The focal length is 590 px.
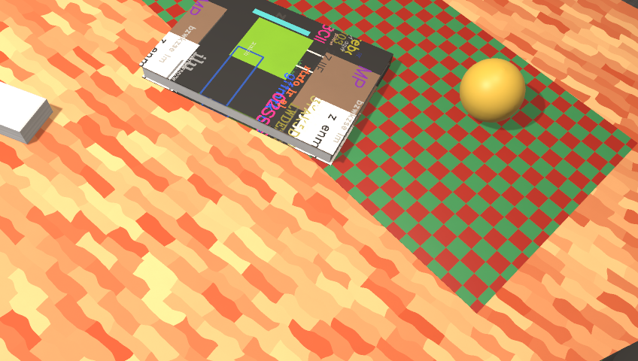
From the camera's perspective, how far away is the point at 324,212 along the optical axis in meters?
0.49

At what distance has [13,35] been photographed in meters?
0.56

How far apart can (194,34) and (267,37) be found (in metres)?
0.07

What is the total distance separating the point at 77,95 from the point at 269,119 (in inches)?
6.88

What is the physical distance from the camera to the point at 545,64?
592 millimetres

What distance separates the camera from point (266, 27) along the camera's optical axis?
0.56 meters

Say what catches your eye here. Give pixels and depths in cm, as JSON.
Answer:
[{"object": "ball", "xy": [492, 90], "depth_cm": 50.3}, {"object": "book", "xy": [270, 71], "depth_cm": 53.6}]

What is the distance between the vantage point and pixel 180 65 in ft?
1.74

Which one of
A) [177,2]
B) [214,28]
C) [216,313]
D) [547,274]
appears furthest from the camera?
[177,2]

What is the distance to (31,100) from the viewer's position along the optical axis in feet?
1.62

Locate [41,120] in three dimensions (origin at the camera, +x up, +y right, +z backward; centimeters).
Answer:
(5.1, -23.5, -50.2)

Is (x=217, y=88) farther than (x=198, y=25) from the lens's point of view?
No

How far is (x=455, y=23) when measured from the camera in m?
0.61

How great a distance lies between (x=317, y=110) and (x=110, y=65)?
19.8cm

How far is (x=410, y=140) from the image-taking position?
1.740ft

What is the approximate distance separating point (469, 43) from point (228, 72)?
0.25 metres

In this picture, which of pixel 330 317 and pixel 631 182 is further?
pixel 631 182

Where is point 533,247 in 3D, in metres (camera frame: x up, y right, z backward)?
(-0.055, 0.175, -0.485)
